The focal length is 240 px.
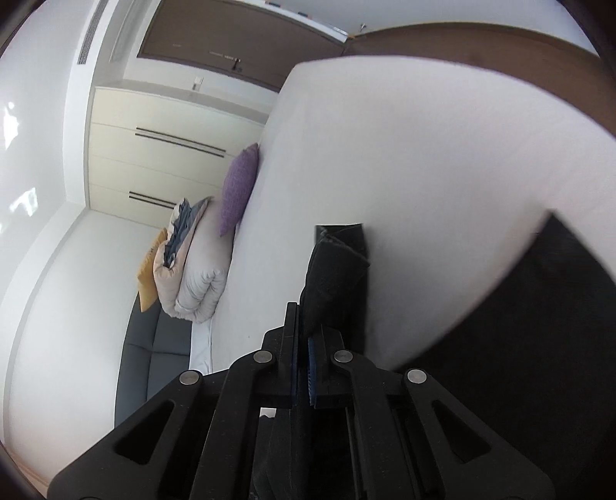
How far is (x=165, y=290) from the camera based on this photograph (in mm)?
1160

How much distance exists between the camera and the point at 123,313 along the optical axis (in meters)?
1.850

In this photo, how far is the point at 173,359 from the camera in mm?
1702

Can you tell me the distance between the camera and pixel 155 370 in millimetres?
1553

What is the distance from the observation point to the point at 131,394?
4.184ft

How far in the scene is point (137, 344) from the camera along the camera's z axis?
63.85 inches
